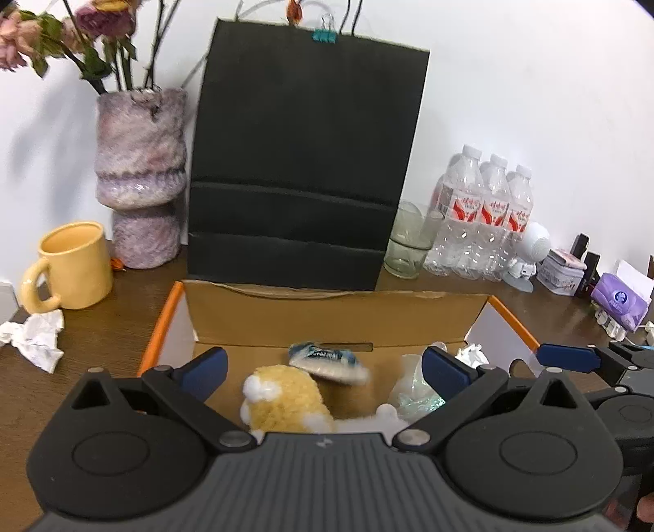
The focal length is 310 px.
Query: What's the extra depth of pixel (x=67, y=208) beyond pixel (x=240, y=73)?
(1) 130 mm
(2) 188 mm
(3) 271 mm
Result: 1
Query: Please tell me the depth of pixel (x=492, y=125) as seen from the camera.
(1) 155 mm
(2) 430 mm
(3) 93 mm
(4) 259 mm
Result: 2
Query: What's the z-distance of pixel (x=173, y=423) from the camera?
(1) 155 mm
(2) 59 mm
(3) 96 mm
(4) 250 mm
Result: 2
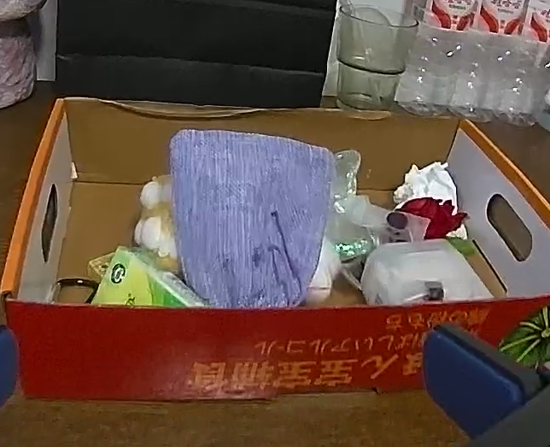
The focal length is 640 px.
Query: Please tell me the depth of pixel (x=446, y=295) as seen from the camera.
(1) 83 mm
(2) 363 mm
(3) 758 mm
(4) 174 mm
Result: 2
Query: What's the z-distance of pixel (x=277, y=13) from the camera?
(1) 1001 mm
(2) 559 mm
(3) 1792 mm
Result: 2
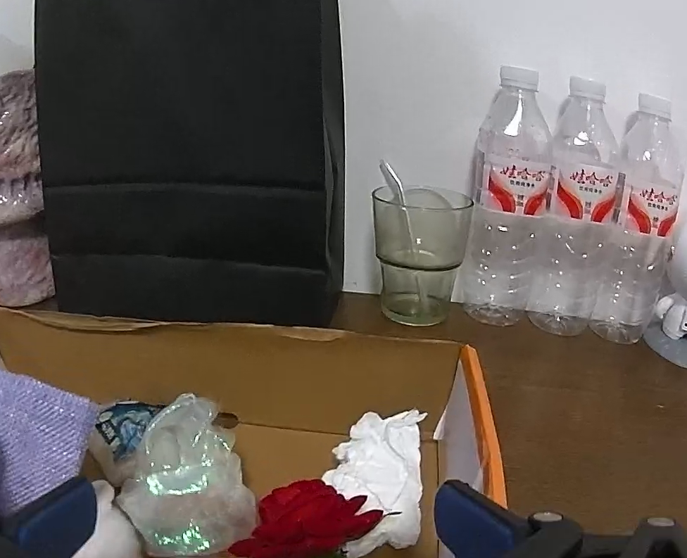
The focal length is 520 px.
Query: Please tell me the depth of pixel (x=566, y=54) as seen from the camera.
(1) 3298 mm
(2) 1645 mm
(3) 821 mm
(4) 410 mm
Result: 4
Query: What's the z-distance of pixel (x=527, y=136) from the camera?
(1) 205 mm
(2) 1575 mm
(3) 404 mm
(4) 798 mm
Result: 3
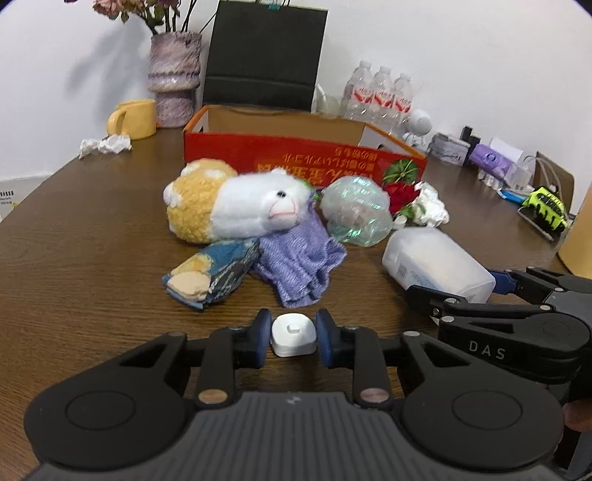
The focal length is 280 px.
Query: Please tell me the depth of pixel (x=225, y=143) as seen from the camera.
(1) 64 mm
(2) 136 mm
(3) 626 mm
(4) 292 mm
Result: 4
Query: What's the z-distance of pixel (x=289, y=69) from the camera?
(1) 1046 mm
(2) 534 mm
Result: 2
